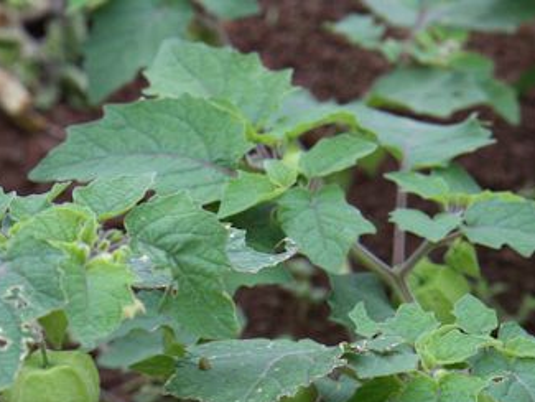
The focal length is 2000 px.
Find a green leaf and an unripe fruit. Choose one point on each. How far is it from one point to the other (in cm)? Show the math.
Green leaf: at (153, 147), depth ≈ 61.6 cm
Unripe fruit: at (56, 396), depth ≈ 52.4 cm
Gap in the image plane ≈ 7.6 cm
Depth gap = 61.6 - 52.4 = 9.2 cm
Distance = sqrt(gap in the image plane^2 + depth gap^2) = sqrt(7.6^2 + 9.2^2) = 11.9 cm
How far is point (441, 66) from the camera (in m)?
0.784
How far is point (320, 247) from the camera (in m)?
0.579
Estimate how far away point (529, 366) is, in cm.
55.9
